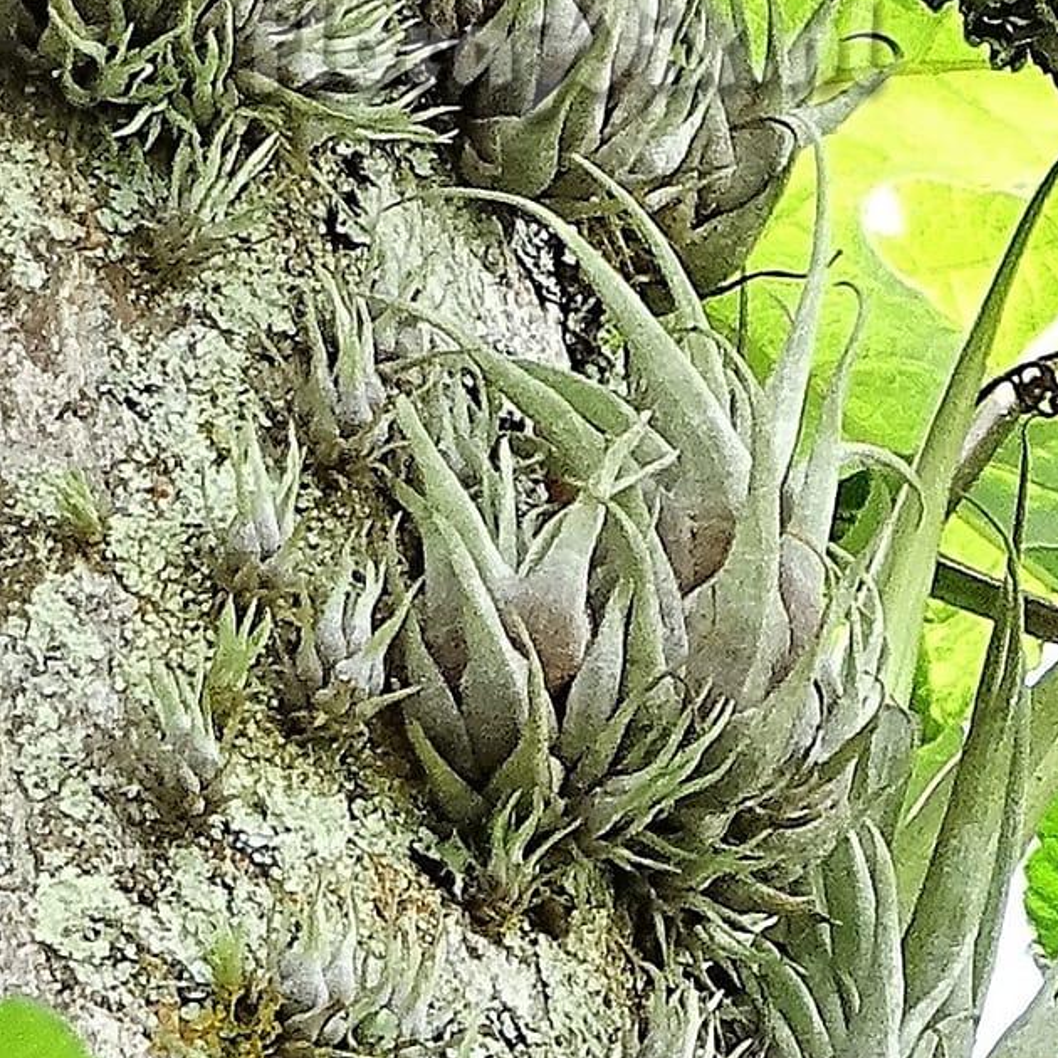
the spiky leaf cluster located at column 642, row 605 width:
0.096 meters.
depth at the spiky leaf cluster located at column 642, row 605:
0.862 meters.
